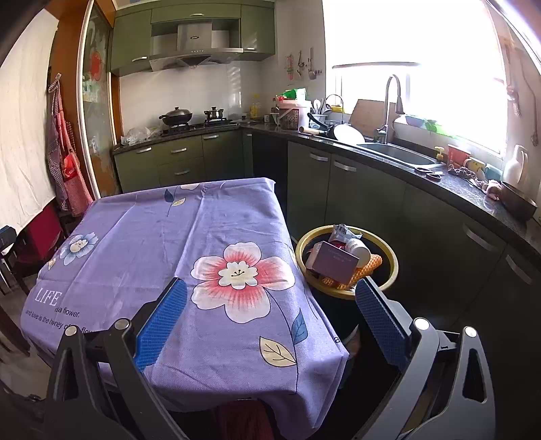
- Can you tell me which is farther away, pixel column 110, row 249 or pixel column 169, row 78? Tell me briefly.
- My answer is pixel column 169, row 78.
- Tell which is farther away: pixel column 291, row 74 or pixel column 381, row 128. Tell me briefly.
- I think pixel column 291, row 74.
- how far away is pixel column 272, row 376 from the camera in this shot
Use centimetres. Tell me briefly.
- That's 18.5 centimeters.
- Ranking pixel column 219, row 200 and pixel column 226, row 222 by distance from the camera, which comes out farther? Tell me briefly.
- Pixel column 219, row 200 sits farther back.
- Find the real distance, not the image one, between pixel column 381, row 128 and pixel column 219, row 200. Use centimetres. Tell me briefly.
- ~108.9 centimeters
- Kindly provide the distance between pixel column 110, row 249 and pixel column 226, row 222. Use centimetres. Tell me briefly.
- roughly 29.3 centimeters
